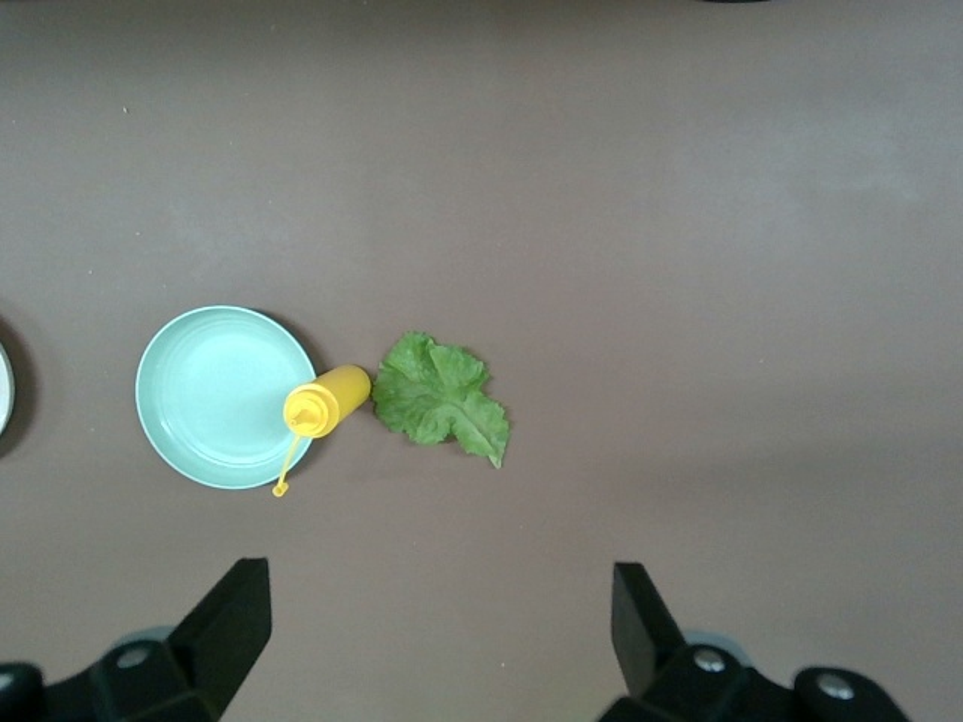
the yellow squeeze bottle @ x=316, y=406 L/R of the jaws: left
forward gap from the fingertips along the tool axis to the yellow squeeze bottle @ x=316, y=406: 32.0 centimetres
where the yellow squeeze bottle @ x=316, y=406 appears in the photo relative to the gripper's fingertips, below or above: above
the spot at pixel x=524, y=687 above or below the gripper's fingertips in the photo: below
